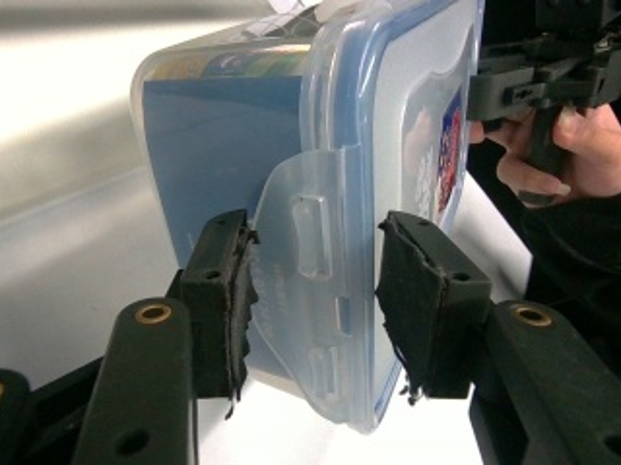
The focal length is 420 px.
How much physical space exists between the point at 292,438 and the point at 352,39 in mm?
172

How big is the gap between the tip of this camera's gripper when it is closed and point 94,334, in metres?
0.103

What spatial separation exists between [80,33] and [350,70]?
0.198 metres

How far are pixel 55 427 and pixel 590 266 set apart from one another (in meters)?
0.395

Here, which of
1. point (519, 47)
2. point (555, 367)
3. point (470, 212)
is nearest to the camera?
point (555, 367)

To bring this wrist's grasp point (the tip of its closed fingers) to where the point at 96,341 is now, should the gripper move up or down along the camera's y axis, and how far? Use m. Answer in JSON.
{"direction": "down", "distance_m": 0.036}

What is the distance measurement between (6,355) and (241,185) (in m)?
0.105

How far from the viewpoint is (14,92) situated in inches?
6.78

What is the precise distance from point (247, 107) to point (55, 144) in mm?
123

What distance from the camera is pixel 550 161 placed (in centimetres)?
30.2

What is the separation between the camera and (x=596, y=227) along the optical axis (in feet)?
1.090

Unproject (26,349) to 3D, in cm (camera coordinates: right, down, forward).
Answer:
(-10.1, 4.2, 14.0)

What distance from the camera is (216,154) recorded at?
0.111m

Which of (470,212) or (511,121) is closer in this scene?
(511,121)

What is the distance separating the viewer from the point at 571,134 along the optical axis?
26.6 cm

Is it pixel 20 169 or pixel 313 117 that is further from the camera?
pixel 20 169

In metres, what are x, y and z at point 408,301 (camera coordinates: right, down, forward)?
(0.020, 0.014, 0.088)

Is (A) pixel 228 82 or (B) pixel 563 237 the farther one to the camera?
(B) pixel 563 237

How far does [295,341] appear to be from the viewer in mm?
128

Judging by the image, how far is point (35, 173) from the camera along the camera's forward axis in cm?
16.2

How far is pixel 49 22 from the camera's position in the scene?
0.667ft

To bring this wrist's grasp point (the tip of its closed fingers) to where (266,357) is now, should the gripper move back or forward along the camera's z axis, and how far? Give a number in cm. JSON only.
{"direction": "forward", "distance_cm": 4.0}

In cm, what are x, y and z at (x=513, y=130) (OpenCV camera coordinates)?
(14.3, -7.2, 31.0)

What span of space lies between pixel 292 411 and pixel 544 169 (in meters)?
0.240

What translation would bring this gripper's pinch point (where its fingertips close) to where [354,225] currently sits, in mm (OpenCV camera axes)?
(8, -8, -17)

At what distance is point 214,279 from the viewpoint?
0.074 m

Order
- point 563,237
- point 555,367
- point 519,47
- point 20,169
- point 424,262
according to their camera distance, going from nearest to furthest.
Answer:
point 555,367 < point 424,262 < point 20,169 < point 519,47 < point 563,237
